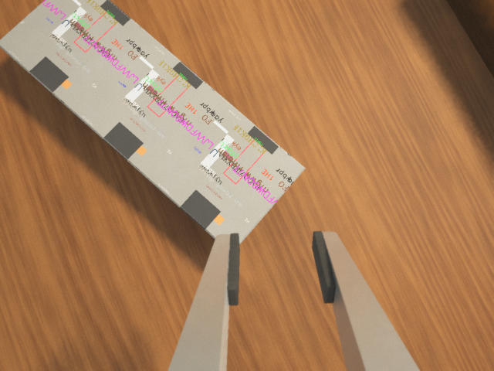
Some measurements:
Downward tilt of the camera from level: 81°
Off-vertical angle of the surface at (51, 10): 90°
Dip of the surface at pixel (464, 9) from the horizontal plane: 90°
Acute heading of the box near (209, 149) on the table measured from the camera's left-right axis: 41°
